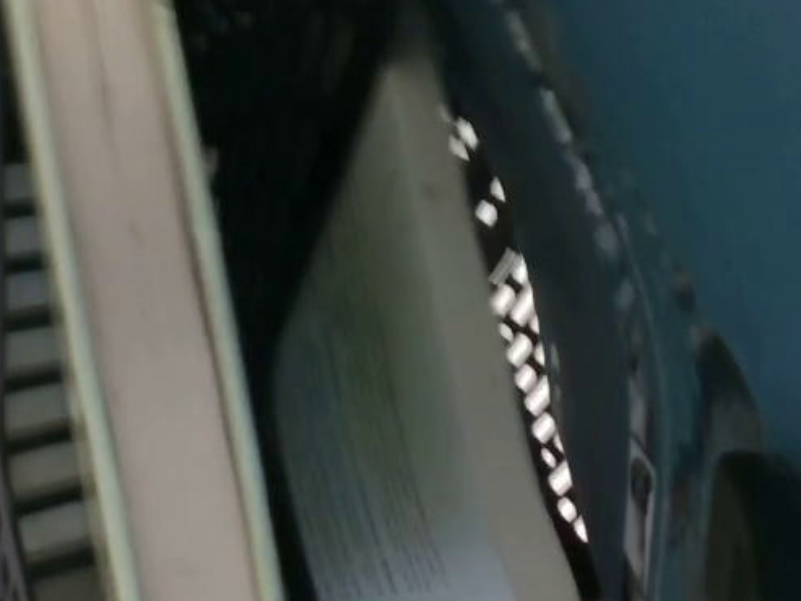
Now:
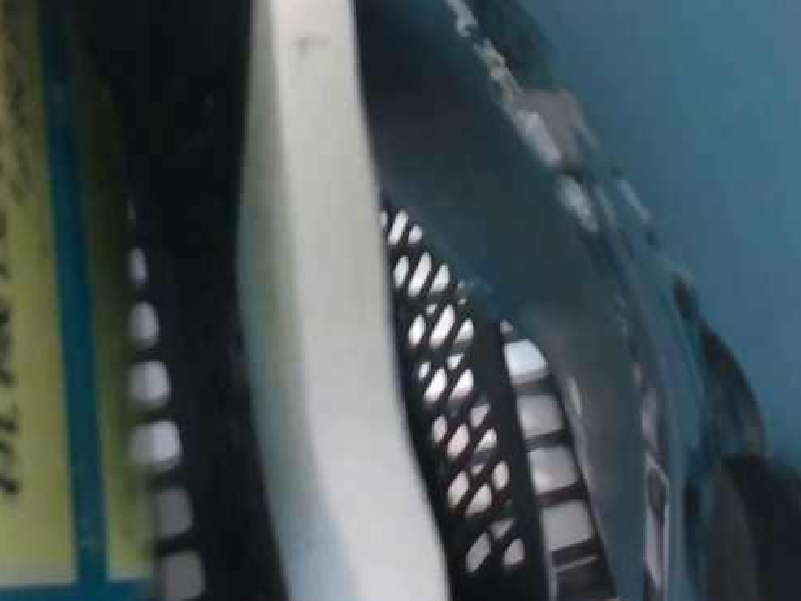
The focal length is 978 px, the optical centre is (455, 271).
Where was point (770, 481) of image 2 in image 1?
on the gripper
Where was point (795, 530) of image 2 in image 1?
on the gripper
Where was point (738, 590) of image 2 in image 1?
on the gripper
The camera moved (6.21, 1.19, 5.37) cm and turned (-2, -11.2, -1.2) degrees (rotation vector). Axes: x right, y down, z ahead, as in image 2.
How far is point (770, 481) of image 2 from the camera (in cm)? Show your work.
Match in image 1: it moves with the camera, so can't triangulate
Depth by eye ≈ 10.1 cm
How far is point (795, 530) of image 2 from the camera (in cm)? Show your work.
Match in image 1: it moves with the camera, so can't triangulate
Depth by eye ≈ 9.0 cm
